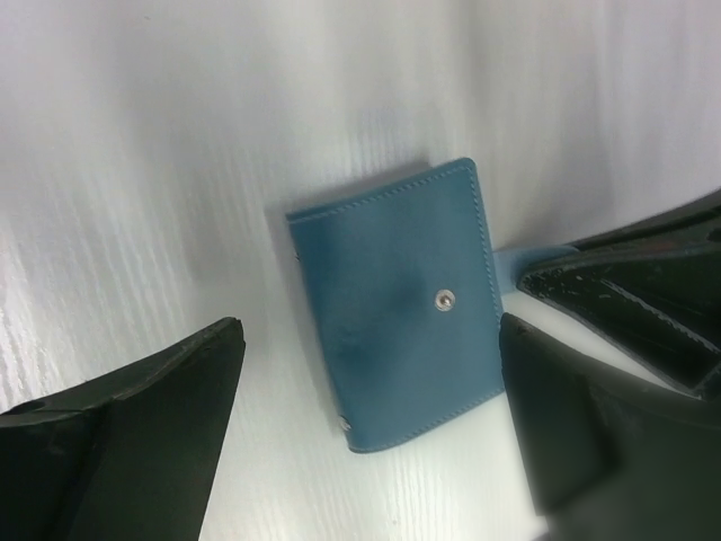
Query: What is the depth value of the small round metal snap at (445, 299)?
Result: 17.9cm
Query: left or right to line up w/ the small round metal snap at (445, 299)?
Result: Right
